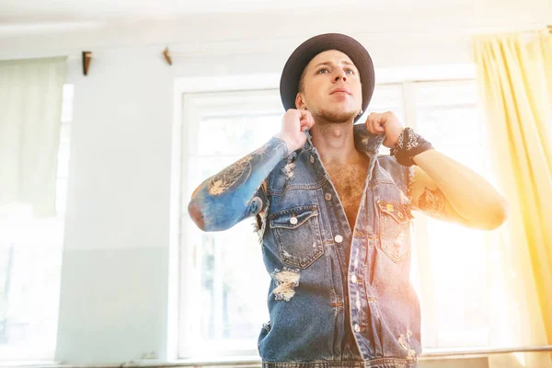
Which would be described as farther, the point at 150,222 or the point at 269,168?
the point at 150,222

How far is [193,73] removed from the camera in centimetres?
259

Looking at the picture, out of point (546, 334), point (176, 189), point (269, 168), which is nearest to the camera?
point (269, 168)

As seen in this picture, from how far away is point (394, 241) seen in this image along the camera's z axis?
1214 millimetres

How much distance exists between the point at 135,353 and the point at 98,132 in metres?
1.36

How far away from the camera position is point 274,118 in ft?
8.92

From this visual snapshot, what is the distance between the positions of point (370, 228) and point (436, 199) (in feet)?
0.98

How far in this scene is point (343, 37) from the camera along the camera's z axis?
5.14ft

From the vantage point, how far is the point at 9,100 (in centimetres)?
254

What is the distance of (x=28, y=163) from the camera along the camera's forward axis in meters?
2.45

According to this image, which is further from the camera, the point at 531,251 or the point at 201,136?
the point at 201,136

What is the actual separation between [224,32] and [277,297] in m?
2.04

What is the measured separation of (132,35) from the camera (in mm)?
2654

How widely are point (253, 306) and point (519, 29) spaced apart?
2439 mm

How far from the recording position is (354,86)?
1.46 meters

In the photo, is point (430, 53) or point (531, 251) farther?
point (430, 53)

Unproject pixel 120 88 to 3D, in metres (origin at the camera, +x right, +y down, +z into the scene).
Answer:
(-1.02, -0.63, 2.57)

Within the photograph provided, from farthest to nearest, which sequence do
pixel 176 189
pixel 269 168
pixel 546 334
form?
pixel 176 189
pixel 546 334
pixel 269 168

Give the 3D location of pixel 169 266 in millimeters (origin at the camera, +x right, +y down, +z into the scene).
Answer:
(-628, 486, 2314)

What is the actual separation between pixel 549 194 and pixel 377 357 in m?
1.70

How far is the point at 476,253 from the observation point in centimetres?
243

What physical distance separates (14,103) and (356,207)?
241 centimetres

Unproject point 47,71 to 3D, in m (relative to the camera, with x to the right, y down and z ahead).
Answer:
(-1.50, -0.74, 2.58)
